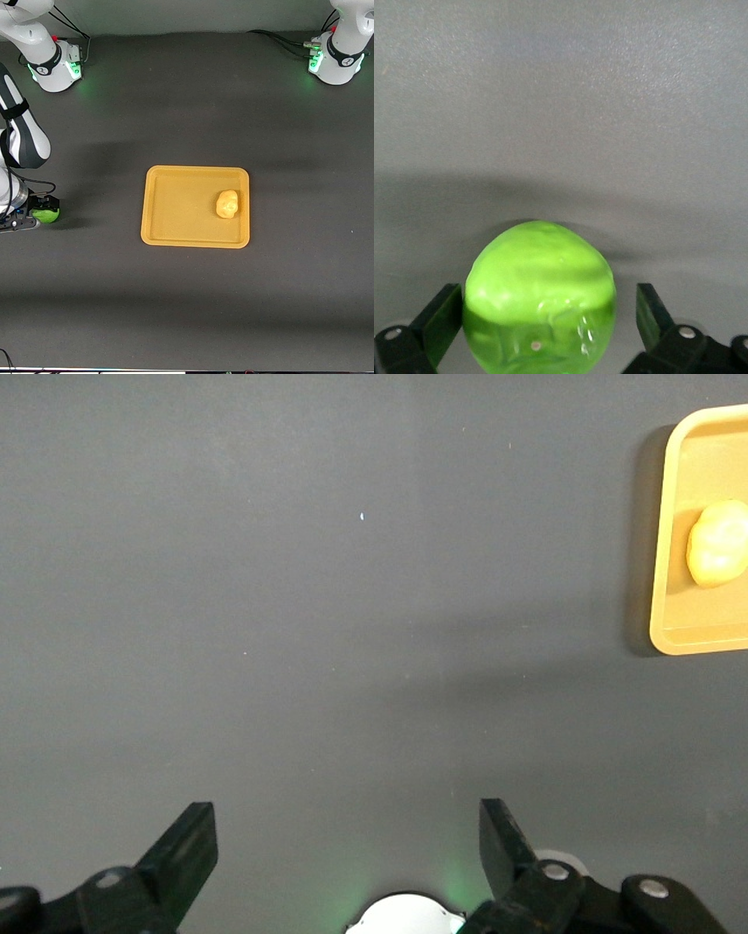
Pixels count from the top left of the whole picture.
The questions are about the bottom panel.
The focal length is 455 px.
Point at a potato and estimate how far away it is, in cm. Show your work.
Location: (718, 545)
Edge pixels: (717, 502), (717, 586)
Size in the image = 586 - 502 = 84 px
True size ≈ 9.0 cm
Depth = focal length · true size / size in the image = 455 · 9.0 / 84 = 48.8 cm
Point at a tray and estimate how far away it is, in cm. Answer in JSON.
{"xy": [684, 626], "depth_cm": 54.9}
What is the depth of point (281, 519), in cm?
51.6
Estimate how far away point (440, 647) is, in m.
0.562
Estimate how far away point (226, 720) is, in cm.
59.2
